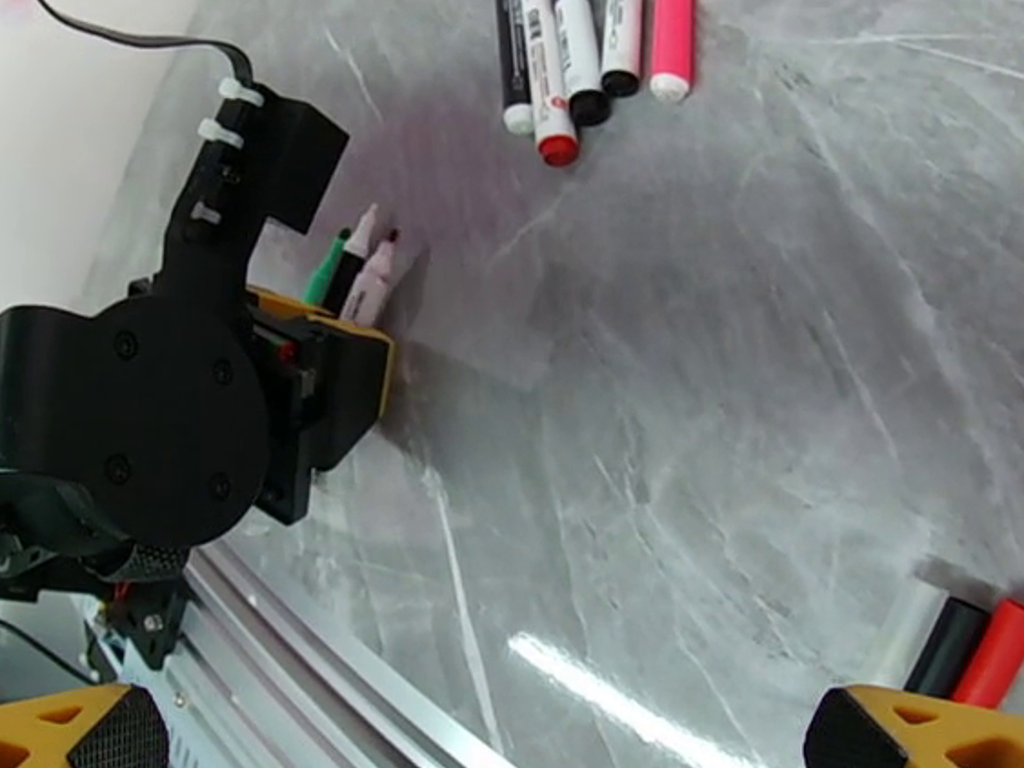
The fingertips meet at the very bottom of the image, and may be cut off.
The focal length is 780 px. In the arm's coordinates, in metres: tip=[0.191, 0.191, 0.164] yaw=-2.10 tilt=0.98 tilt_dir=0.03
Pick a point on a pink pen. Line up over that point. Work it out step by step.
Pink pen: at (672, 70)
Going straight down, the gripper lands at: (812, 641)
Gap right in the picture ~ -0.022 m
Gap up in the picture ~ 0.205 m
Picture right, in the arm's axes = (cos(yaw), sin(yaw)) = (cos(-2.10), sin(-2.10)) = (-0.505, -0.863)
Picture up, in the arm's axes = (-sin(yaw), cos(yaw)) = (0.863, -0.505)
Move = gap right * picture right + gap up * picture up = -0.022 * (-0.505, -0.863) + 0.205 * (0.863, -0.505) = (0.188, -0.085) m
New position = tip + move = (0.191, 0.191) + (0.188, -0.085) = (0.379, 0.106) m
Length of the move = sqrt(0.188**2 + (-0.085)**2) = 0.206 m
Lined up before the move (within 0.02 m)? 0.206 >= 0.02, so no
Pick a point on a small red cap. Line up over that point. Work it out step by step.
Small red cap: at (561, 151)
Going straight down, the gripper lands at: (812, 641)
Gap right in the picture ~ -0.076 m
Gap up in the picture ~ 0.188 m
Picture right, in the arm's axes = (cos(yaw), sin(yaw)) = (cos(-2.10), sin(-2.10)) = (-0.505, -0.863)
Picture up, in the arm's axes = (-sin(yaw), cos(yaw)) = (0.863, -0.505)
Move = gap right * picture right + gap up * picture up = -0.076 * (-0.505, -0.863) + 0.188 * (0.863, -0.505) = (0.201, -0.029) m
New position = tip + move = (0.191, 0.191) + (0.201, -0.029) = (0.392, 0.162) m
Length of the move = sqrt(0.201**2 + (-0.029)**2) = 0.203 m
Lined up before the move (within 0.02 m)? 0.203 >= 0.02, so no
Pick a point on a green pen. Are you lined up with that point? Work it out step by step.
Green pen: at (322, 273)
Going straight down, the gripper lands at: (812, 641)
Gap right in the picture ~ -0.217 m
Gap up in the picture ~ 0.174 m
Picture right, in the arm's axes = (cos(yaw), sin(yaw)) = (cos(-2.10), sin(-2.10)) = (-0.505, -0.863)
Picture up, in the arm's axes = (-sin(yaw), cos(yaw)) = (0.863, -0.505)
Move = gap right * picture right + gap up * picture up = -0.217 * (-0.505, -0.863) + 0.174 * (0.863, -0.505) = (0.260, 0.099) m
New position = tip + move = (0.191, 0.191) + (0.260, 0.099) = (0.451, 0.290) m
Length of the move = sqrt(0.260**2 + 0.099**2) = 0.278 m
Lined up (within 0.02 m)? 0.278 >= 0.02, so no
